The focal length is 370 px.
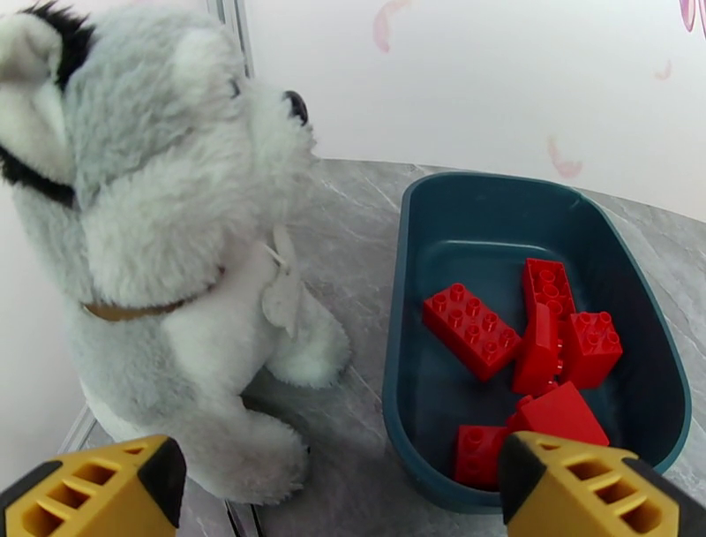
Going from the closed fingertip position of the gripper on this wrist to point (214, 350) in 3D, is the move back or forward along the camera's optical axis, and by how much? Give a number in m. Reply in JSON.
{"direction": "forward", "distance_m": 0.037}

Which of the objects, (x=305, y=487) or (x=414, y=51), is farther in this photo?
(x=414, y=51)

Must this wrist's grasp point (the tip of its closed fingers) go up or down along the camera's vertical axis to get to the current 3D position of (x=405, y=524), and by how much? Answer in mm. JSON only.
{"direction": "down", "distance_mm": 75}

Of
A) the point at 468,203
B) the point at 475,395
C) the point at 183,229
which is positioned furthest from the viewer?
the point at 468,203

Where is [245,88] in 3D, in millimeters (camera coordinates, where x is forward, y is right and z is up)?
(101, -30, 58)

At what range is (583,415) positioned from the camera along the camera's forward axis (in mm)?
126

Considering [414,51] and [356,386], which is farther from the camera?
[414,51]

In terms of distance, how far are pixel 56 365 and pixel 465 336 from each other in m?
0.304

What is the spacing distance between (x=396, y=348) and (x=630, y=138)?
42.0 cm

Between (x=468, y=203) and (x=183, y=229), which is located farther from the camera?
(x=468, y=203)

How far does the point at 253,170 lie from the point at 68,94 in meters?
0.061

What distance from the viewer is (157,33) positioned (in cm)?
6.7

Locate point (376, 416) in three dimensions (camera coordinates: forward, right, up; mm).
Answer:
(203, 19, -80)

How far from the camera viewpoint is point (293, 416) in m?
0.207

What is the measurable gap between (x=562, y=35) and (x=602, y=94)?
0.083 meters

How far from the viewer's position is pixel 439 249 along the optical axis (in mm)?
300

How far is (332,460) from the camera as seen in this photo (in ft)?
0.603

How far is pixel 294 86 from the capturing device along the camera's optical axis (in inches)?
16.49

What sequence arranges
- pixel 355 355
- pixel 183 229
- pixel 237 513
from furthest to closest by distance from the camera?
pixel 355 355, pixel 237 513, pixel 183 229

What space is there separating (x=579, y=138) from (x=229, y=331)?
1.423ft

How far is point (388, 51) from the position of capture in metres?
0.361

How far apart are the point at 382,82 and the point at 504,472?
1.358ft

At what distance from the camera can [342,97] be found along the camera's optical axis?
41.5 cm

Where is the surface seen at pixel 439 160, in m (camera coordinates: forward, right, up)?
(0.433, 0.119, 0.144)

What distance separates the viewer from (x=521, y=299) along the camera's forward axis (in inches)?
10.03

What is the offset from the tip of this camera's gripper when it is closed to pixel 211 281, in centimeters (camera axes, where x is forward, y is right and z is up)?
(1.7, -4.2, 4.7)

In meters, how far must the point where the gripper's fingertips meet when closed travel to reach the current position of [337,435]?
0.113
